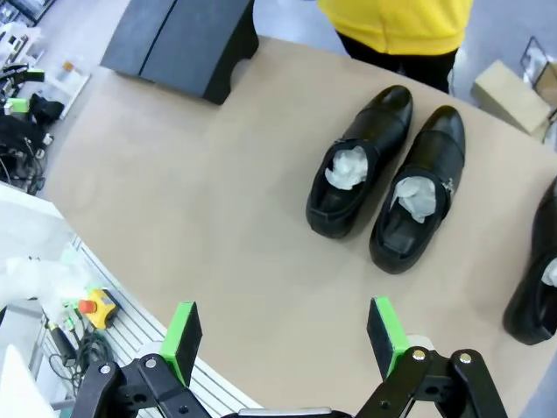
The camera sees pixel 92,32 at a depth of 2705 mm.
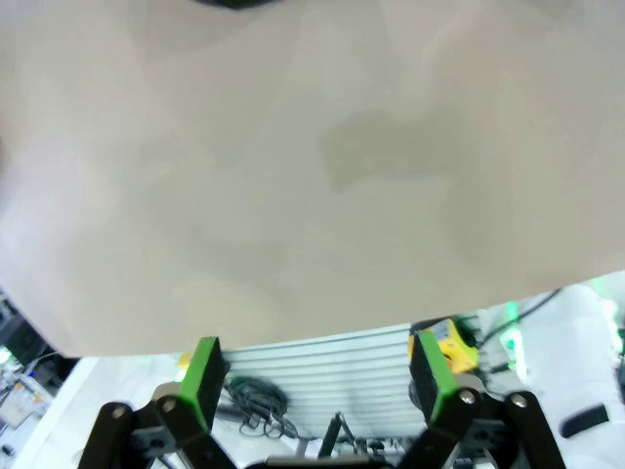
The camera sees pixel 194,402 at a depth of 98 mm.
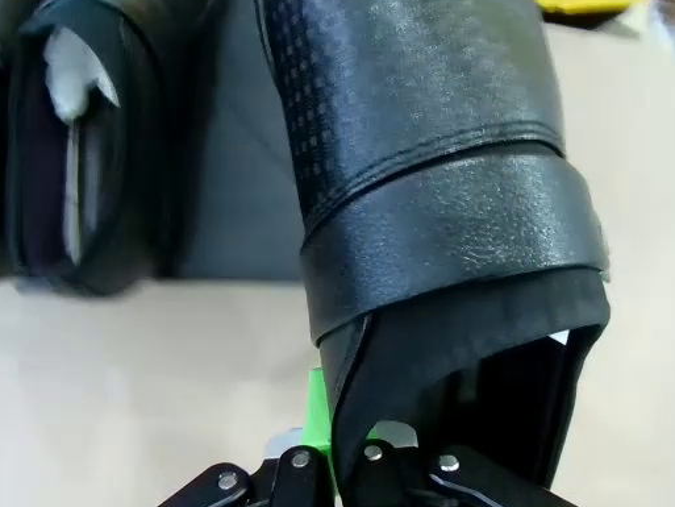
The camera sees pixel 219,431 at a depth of 308 mm.
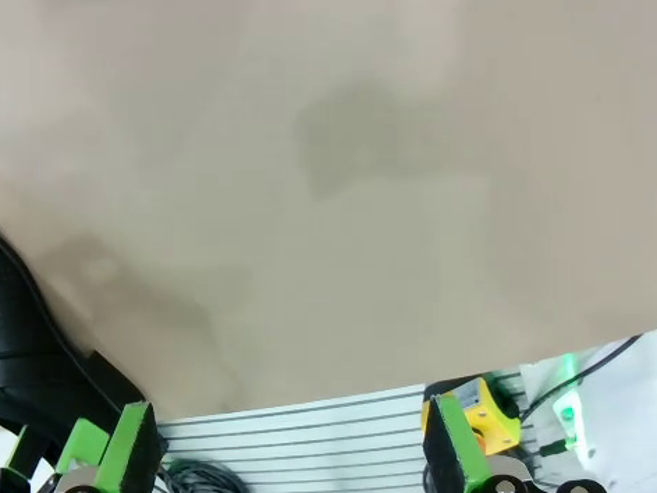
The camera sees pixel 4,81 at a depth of 247 mm.
